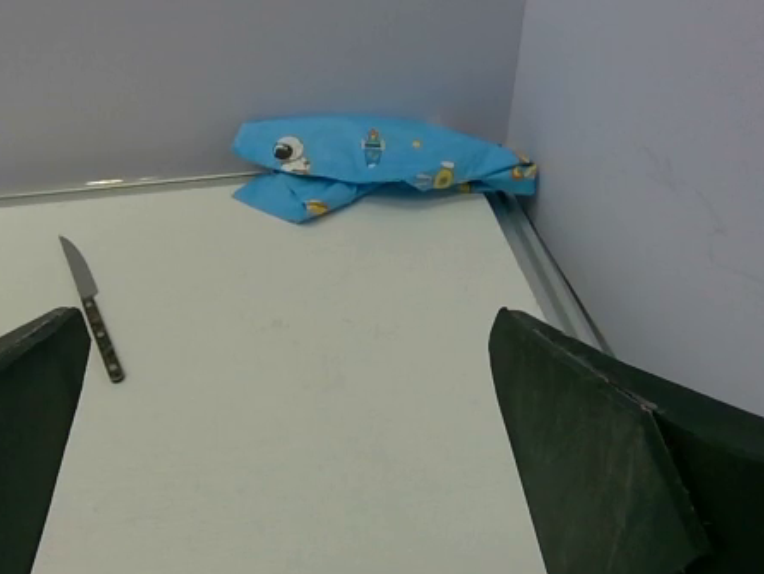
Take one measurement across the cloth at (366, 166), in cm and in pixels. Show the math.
Real size ≈ 28.9 cm
Edges: (274, 170), (530, 161)
Apparent size = √((530 - 274)² + (170 - 161)²) = 256 px
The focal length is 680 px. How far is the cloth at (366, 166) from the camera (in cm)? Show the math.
Depth = focal length · real size / apparent size = 680 · 28.9 / 256 = 76.8 cm
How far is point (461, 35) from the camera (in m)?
0.754
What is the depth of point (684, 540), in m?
0.075
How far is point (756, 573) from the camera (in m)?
0.063
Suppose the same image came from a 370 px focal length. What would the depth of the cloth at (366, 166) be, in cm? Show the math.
Depth = focal length · real size / apparent size = 370 · 28.9 / 256 = 41.8 cm
